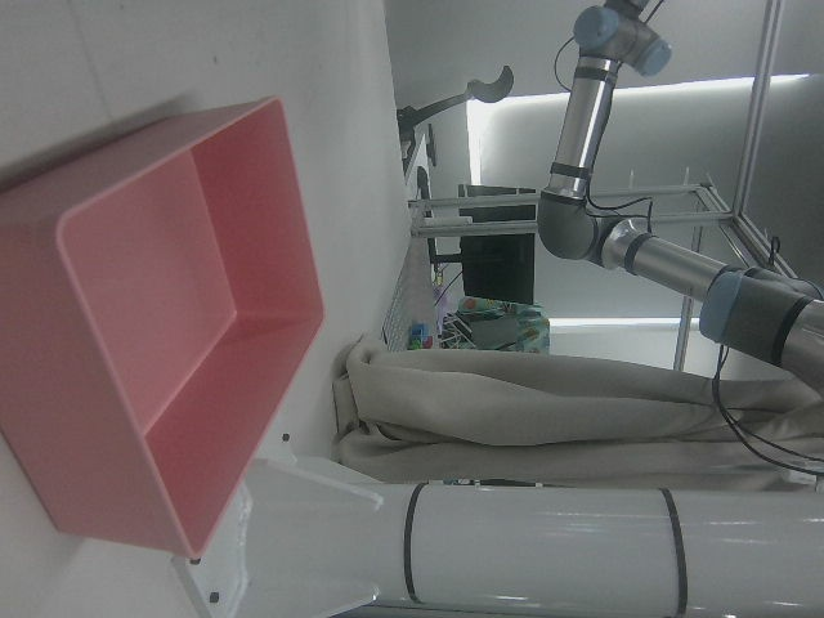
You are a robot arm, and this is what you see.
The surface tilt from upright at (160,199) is 89°.
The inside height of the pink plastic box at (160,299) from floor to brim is 0.098 metres.
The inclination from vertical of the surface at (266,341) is 2°.
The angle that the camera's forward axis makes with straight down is 80°.
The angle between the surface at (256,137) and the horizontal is 90°.
